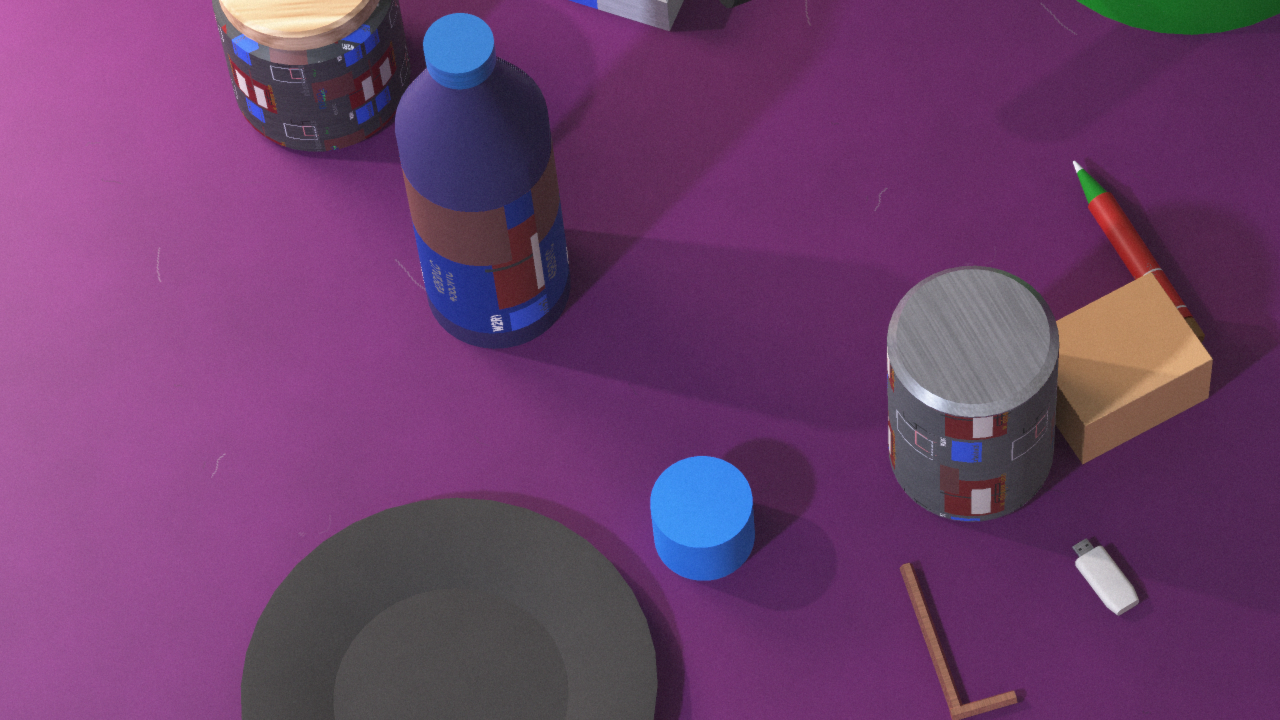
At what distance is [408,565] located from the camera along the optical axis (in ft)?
6.896

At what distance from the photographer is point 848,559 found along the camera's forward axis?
2.102m

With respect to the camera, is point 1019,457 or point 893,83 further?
point 893,83

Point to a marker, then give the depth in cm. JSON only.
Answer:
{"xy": [1128, 241], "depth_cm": 215.6}

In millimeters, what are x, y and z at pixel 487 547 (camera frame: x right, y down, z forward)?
(-68, 84, 2102)

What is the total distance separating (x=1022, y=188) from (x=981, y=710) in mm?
266

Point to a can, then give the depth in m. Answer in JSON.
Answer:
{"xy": [972, 392], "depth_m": 2.014}

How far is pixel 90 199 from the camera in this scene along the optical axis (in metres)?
2.211

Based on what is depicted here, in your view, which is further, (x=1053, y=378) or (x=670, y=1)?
(x=670, y=1)

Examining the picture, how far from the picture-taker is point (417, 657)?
208.6 cm

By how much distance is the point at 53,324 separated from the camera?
218.0cm

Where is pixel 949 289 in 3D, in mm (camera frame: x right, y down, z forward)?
(134, -30, 2038)

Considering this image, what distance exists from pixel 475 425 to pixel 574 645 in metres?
0.123

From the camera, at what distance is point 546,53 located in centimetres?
223.5

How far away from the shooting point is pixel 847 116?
2210 mm

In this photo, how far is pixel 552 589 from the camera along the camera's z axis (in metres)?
2.092

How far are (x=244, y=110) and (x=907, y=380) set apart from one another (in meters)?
0.377

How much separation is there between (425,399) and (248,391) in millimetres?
82

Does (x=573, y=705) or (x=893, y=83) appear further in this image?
(x=893, y=83)
